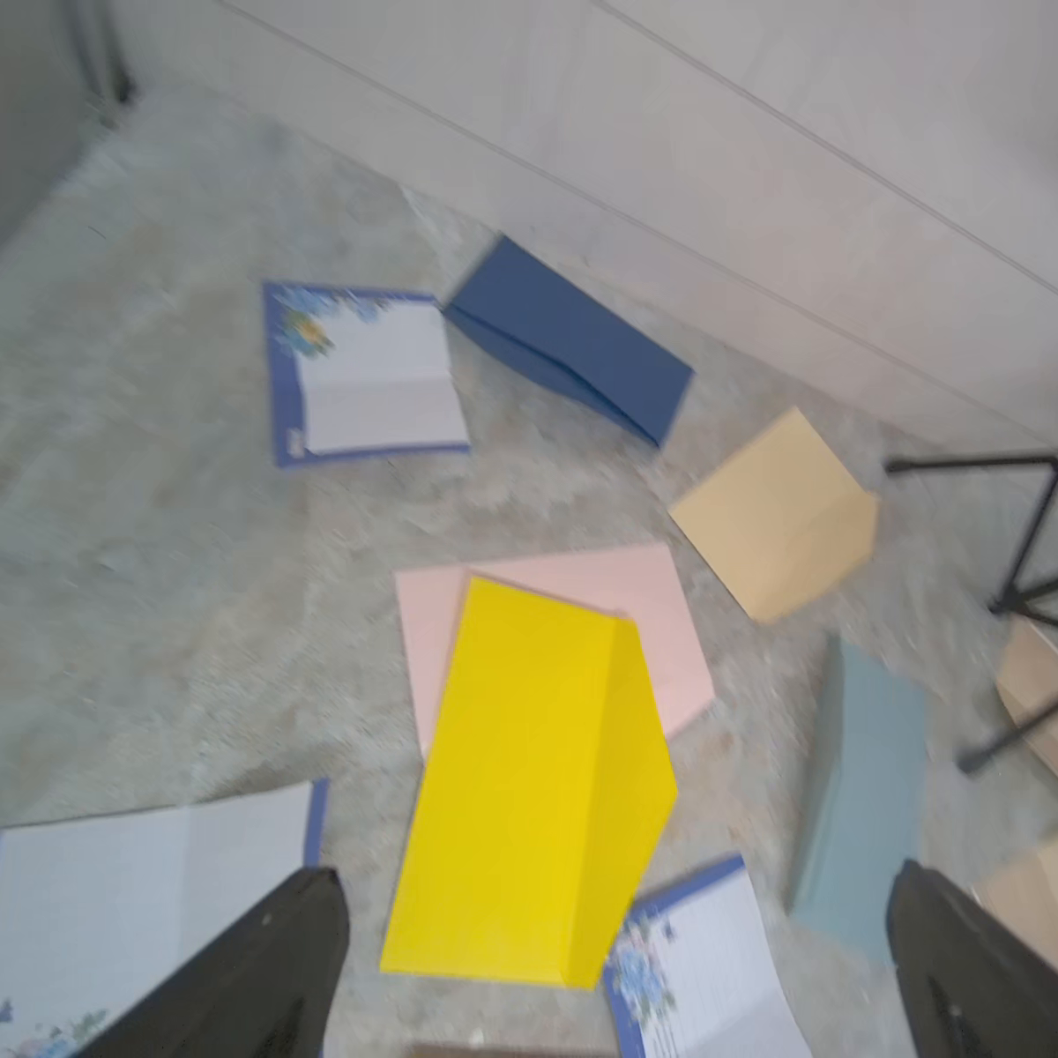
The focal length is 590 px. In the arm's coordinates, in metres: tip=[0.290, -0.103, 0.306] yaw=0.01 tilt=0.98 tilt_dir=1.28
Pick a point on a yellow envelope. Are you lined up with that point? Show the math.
Yellow envelope: at (528, 778)
Going straight down, the gripper lands at: (412, 873)
Gap right in the image ≈ 0.065 m
Gap up in the image ≈ 0.050 m
Image right, in the arm's axes = (cos(yaw), sin(yaw)) = (cos(0.01), sin(0.01)) = (1.000, 0.010)
Image up, in the arm's axes = (-sin(yaw), cos(yaw)) = (-0.010, 1.000)
Move = gap right · image right + gap up · image up = 0.065 · (1.000, 0.010) + 0.050 · (-0.010, 1.000) = (0.065, 0.051) m
Goal = tip + move = (0.290, -0.103) + (0.065, 0.051) = (0.355, -0.052) m
Distance to move = √(0.065² + 0.051²) = 0.083 m
Lined up (within 0.02 m)? 0.083 ≥ 0.02, so no
